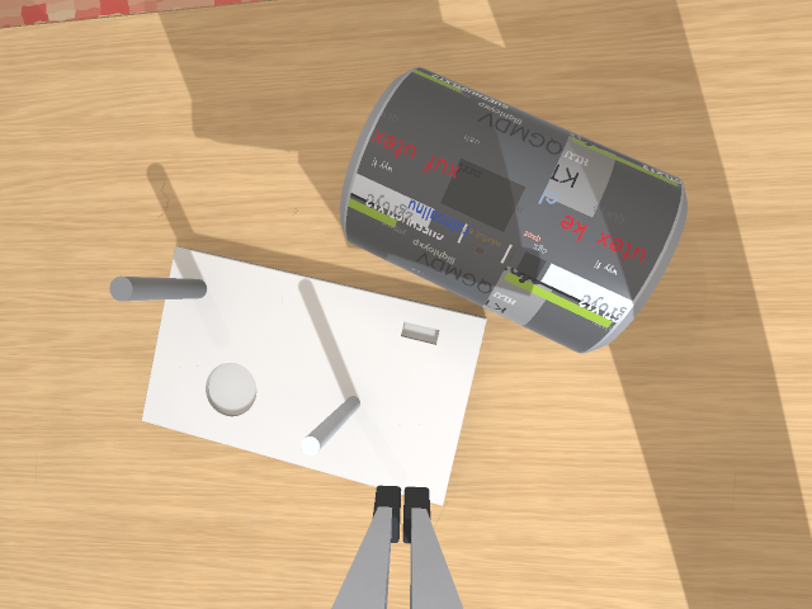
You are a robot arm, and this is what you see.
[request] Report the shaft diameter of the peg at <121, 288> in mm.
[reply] 10 mm.
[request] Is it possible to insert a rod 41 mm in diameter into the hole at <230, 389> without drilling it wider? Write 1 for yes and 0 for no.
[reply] 0
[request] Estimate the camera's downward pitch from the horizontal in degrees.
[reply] 82°.
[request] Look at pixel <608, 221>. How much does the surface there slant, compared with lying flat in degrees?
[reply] 9°.
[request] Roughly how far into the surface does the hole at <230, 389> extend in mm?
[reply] 3 mm.
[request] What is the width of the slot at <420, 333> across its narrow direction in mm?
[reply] 7 mm.
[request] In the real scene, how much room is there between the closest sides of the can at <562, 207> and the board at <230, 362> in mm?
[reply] 12 mm.
